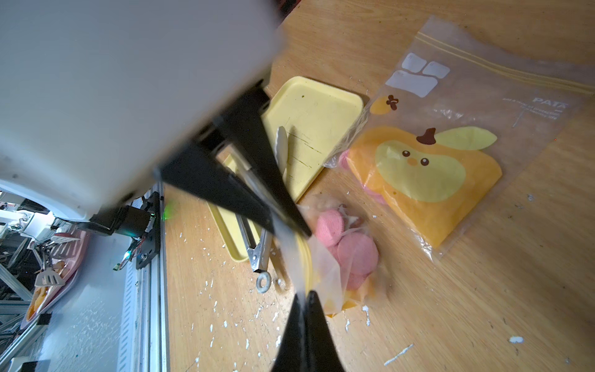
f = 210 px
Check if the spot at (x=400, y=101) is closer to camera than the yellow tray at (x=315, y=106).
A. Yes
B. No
A.

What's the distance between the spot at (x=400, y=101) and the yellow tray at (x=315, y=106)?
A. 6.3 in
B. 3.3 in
A.

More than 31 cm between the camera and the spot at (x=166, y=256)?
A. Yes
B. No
A.

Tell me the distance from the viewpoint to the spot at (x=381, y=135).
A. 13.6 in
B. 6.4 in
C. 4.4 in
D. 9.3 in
D.

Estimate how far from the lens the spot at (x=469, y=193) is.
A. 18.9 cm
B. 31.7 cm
A.

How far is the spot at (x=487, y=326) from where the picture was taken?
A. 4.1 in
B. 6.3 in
B.

